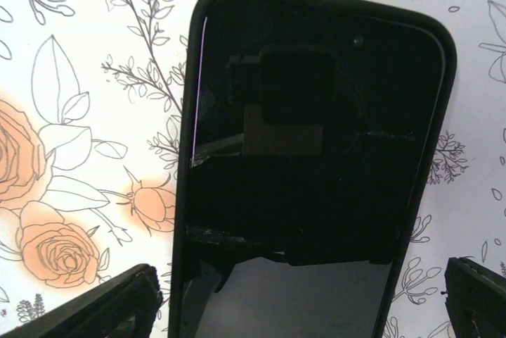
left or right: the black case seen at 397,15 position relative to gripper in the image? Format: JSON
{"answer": "right"}
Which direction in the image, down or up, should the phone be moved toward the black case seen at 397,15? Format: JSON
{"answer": "up"}
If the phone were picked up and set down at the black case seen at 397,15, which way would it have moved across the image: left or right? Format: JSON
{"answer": "right"}
